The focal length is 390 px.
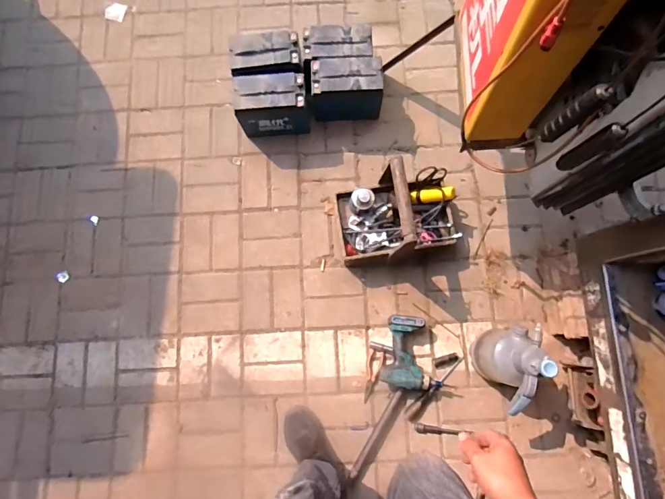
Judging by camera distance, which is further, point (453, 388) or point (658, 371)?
point (453, 388)

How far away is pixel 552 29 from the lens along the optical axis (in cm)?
52.7

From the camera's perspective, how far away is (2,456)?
3.823 feet

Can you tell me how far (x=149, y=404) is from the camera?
46.10 inches

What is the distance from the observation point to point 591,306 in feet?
3.15

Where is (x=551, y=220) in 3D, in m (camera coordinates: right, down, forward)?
(0.707, -0.094, 1.250)

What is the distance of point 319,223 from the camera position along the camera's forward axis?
1.26m

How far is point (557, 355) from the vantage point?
1.16 metres

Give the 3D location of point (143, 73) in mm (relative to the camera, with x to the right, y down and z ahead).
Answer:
(-673, -626, 1377)

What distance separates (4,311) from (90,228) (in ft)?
1.20

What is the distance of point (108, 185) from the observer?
130.6cm

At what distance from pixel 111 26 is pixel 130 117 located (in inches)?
14.92

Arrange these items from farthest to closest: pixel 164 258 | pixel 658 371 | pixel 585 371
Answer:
pixel 164 258 > pixel 585 371 > pixel 658 371

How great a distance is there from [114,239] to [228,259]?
38.4cm

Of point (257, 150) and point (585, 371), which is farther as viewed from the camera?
point (257, 150)

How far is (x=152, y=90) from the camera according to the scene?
4.483 ft

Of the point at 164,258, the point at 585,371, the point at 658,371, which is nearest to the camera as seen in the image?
the point at 658,371

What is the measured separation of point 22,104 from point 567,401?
200.6 centimetres

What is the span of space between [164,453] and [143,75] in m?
1.26

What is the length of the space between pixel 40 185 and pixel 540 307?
5.451ft

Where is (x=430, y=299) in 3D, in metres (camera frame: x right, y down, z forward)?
(0.302, 0.156, 1.197)

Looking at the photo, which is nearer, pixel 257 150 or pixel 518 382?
pixel 518 382

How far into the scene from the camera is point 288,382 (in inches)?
46.65
